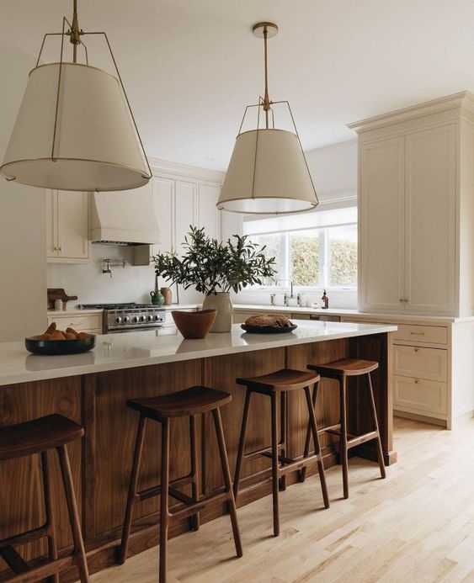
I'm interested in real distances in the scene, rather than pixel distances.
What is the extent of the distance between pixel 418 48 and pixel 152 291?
3.98m

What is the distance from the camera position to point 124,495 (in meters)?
2.14

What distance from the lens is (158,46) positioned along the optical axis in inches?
126

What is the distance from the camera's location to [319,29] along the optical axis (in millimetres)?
2975

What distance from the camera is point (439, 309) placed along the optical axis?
4.15 meters

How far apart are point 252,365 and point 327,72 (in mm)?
2277

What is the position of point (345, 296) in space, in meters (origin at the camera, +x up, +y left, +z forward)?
(-0.06, -1.21, 5.36)

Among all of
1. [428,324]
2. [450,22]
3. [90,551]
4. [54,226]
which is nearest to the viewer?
[90,551]

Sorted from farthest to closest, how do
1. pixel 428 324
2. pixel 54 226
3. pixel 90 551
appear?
pixel 54 226
pixel 428 324
pixel 90 551

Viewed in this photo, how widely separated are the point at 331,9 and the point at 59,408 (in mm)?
2568

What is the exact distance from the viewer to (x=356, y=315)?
4.51m

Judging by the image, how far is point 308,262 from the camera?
5.92 metres

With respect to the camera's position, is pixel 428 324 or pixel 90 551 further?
pixel 428 324

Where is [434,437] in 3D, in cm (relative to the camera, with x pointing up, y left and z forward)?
(-113, -153, 373)

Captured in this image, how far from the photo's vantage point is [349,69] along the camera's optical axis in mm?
3508

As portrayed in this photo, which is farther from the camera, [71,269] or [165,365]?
[71,269]

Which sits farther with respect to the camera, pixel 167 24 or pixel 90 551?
pixel 167 24

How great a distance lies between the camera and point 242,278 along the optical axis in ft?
9.00

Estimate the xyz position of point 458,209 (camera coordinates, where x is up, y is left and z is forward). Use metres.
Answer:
(0.69, -1.85, 4.03)

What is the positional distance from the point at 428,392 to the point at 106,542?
2.95 meters

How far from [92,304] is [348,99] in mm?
3463

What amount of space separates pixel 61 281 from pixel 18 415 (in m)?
3.68

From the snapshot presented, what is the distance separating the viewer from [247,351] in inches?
98.2
